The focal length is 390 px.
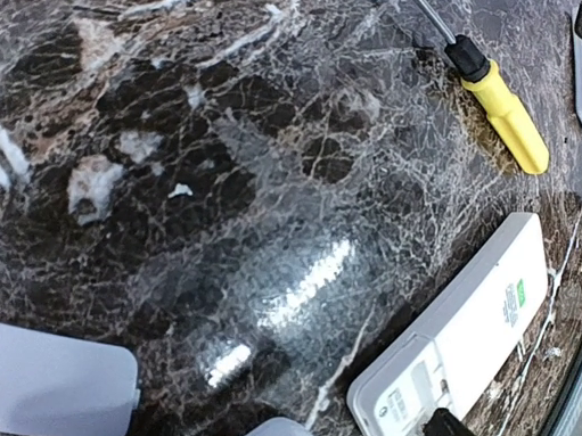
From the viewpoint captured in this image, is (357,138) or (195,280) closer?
(195,280)

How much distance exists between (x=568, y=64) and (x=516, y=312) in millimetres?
247

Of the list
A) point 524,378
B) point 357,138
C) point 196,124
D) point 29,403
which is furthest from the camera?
point 524,378

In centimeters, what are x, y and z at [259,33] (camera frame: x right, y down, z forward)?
(-1.0, -5.5, 10.7)

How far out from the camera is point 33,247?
7.7cm

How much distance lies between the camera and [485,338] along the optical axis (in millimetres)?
148

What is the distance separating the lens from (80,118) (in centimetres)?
8.2

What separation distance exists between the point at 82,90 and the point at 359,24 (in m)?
0.096

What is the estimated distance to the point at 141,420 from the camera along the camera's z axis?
0.296ft

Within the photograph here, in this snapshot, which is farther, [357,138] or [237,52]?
[357,138]

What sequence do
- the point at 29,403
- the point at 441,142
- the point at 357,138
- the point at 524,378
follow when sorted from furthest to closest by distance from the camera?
the point at 524,378 → the point at 441,142 → the point at 357,138 → the point at 29,403

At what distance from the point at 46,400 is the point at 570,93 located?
14.84 inches

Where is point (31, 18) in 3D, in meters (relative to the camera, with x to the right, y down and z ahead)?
(-0.064, -0.049, 0.073)

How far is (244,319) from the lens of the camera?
0.351ft

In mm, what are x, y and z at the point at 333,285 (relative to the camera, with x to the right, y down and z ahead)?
(13, 21, 123)

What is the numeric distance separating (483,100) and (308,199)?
0.105 metres

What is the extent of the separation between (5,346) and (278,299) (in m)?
0.075

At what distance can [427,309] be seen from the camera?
14.6 centimetres

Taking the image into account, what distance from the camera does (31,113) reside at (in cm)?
7.6

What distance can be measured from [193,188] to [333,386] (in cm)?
8.1

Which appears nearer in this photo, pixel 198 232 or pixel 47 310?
pixel 47 310

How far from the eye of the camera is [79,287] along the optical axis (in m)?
0.083

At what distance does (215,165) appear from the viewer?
0.102m
